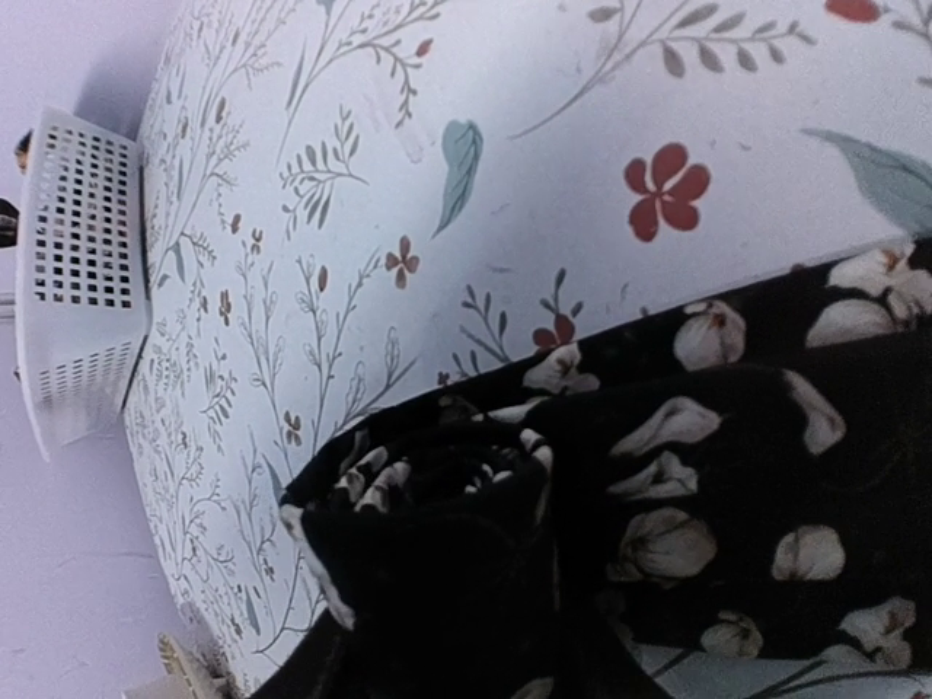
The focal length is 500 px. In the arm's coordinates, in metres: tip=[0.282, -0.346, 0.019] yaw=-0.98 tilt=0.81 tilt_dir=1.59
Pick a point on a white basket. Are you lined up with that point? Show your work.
White basket: pixel (82, 277)
Going straight down, the gripper lands at: (509, 566)
Error right in the image ≈ -0.328 m
Error up in the image ≈ 0.091 m
Image right, in the arm's axes = (cos(yaw), sin(yaw)) = (cos(-0.98), sin(-0.98)) = (0.557, -0.830)
Image up, in the arm's axes = (-sin(yaw), cos(yaw)) = (0.830, 0.557)
Move = error right × image right + error up × image up = -0.328 × (0.557, -0.830) + 0.091 × (0.830, 0.557) = (-0.107, 0.323) m
New position = tip + move = (0.282, -0.346) + (-0.107, 0.323) = (0.175, -0.023) m
Length of the move = √((-0.107)² + 0.323²) = 0.340 m
Lined up (within 0.02 m)? 0.340 ≥ 0.02, so no
